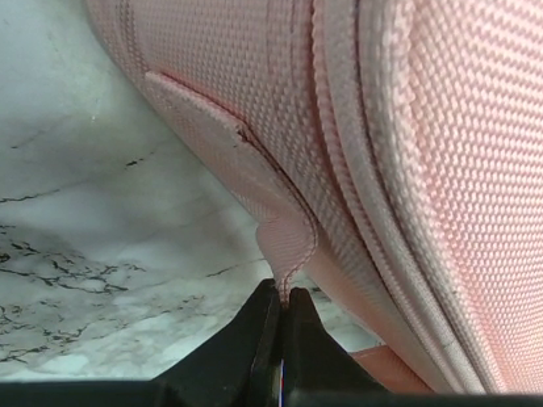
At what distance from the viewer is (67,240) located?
0.469 feet

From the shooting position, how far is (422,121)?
75 millimetres

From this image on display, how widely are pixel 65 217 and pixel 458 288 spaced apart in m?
0.102

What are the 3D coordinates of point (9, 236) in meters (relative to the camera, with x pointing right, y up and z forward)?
(-0.066, -0.009, 0.133)

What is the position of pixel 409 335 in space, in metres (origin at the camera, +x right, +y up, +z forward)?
(0.031, -0.029, 0.111)

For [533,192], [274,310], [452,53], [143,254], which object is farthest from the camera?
[143,254]

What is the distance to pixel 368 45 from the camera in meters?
0.068

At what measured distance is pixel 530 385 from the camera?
131 millimetres

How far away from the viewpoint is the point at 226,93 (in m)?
0.096

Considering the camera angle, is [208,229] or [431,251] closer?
[431,251]

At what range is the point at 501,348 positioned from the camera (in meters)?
0.114

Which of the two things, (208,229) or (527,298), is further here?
(208,229)

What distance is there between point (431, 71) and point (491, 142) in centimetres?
2.0

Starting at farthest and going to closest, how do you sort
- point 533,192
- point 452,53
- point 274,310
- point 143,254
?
point 143,254 → point 274,310 → point 533,192 → point 452,53

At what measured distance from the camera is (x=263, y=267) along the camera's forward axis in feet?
0.630

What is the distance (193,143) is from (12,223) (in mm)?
50

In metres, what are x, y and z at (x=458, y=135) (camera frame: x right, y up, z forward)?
(0.029, 0.011, 0.079)

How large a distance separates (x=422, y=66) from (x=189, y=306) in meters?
0.131

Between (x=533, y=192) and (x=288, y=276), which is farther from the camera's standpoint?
(x=288, y=276)

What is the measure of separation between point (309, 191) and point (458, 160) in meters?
0.027

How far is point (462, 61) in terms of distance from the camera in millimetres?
74

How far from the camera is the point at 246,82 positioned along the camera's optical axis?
3.56 inches

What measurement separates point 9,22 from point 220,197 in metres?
0.074
